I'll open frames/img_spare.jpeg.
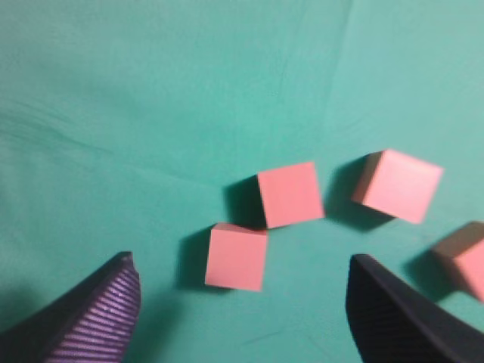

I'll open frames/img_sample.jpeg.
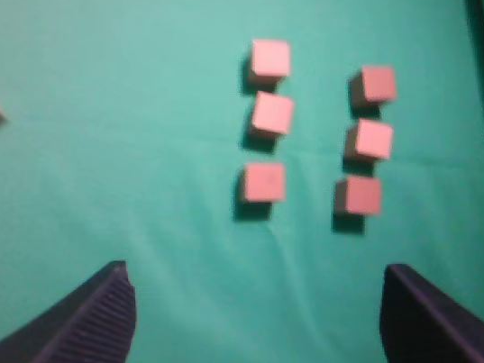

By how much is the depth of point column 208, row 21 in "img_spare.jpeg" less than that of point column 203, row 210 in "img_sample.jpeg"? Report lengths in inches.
5.1
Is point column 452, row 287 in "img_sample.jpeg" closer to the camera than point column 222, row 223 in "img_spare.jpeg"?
No
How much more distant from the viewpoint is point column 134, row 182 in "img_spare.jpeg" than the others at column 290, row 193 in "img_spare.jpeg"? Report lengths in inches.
1.4
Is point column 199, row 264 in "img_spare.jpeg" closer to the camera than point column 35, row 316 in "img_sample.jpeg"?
Yes
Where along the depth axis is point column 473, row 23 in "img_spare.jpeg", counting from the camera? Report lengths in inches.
8.6
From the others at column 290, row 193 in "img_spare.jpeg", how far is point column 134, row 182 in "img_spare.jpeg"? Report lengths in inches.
4.0
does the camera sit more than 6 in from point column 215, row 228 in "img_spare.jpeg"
Yes
